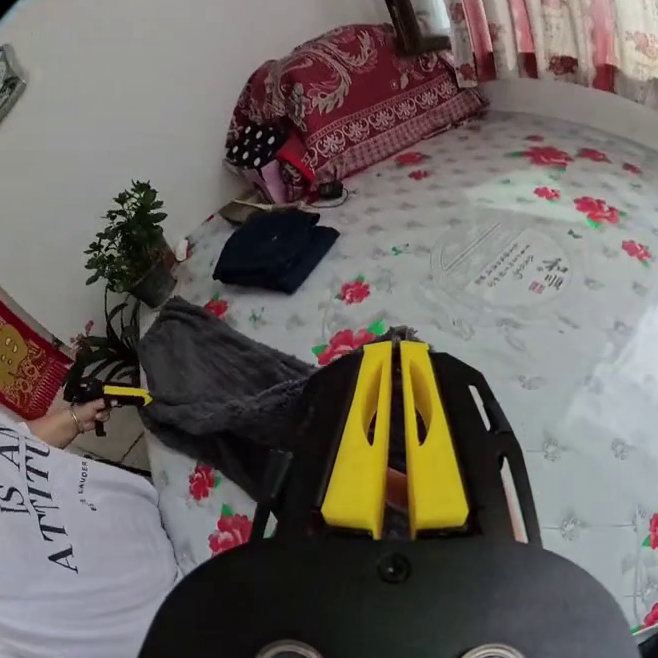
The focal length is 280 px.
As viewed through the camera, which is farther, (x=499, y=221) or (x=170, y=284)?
(x=170, y=284)

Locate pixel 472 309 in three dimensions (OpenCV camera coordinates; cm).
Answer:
(29.1, -4.5, 52.6)

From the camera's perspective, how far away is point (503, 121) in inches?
41.56

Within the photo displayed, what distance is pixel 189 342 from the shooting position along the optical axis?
79.7 centimetres

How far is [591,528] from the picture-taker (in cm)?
21.2

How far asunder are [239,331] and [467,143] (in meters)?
1.211

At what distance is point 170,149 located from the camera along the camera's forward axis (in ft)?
4.159

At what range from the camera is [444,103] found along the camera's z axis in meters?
1.127

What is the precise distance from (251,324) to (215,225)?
96.7 centimetres

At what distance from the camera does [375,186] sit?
102.4cm

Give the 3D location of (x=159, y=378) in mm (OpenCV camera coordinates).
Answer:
(-497, 129, 745)

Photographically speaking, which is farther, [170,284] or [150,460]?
[170,284]

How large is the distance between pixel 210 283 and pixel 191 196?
75.8 cm

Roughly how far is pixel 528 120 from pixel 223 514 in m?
1.954

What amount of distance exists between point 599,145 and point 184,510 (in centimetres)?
191.5

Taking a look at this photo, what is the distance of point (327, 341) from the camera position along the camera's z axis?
0.640 meters

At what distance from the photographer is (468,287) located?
0.564 m

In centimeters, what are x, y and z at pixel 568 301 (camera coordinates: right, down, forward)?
(47.8, -6.9, 43.4)

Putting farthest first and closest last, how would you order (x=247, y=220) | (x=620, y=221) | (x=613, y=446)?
(x=247, y=220) → (x=620, y=221) → (x=613, y=446)

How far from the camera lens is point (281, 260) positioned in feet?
2.651

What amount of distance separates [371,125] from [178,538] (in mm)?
1588

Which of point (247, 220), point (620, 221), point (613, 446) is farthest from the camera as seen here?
point (247, 220)

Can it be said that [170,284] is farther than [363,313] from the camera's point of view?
Yes
